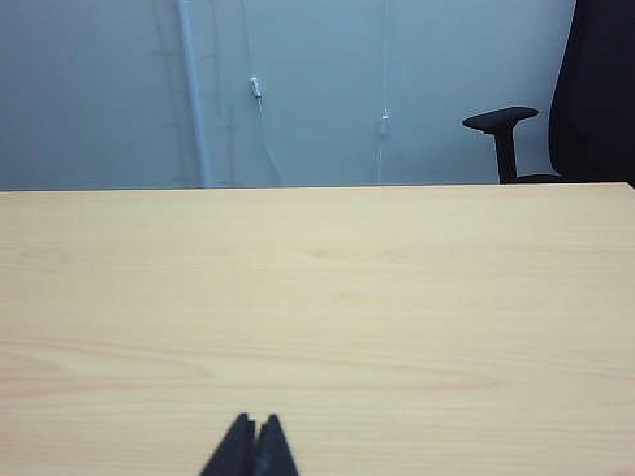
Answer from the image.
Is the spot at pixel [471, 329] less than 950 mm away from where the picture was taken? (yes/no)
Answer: yes
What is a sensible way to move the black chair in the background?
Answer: Hold it firmly by the backrest or armrest and move it slowly so it doesn't bump into anything.
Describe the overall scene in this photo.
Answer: A bare, light wood-grain tabletop fills most of the view, with dark gripper tips at the bottom edge. Behind it, part of a black chair with an armrest is on the right. The background is a bluish wall with a vertical pipe and some thin hanging cords.
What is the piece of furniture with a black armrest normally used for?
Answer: Sitting on
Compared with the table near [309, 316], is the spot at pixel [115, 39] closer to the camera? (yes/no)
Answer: no
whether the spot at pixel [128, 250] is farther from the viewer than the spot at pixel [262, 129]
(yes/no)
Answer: no
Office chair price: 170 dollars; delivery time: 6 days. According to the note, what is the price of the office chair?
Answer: The office chair costs 170 dollars.
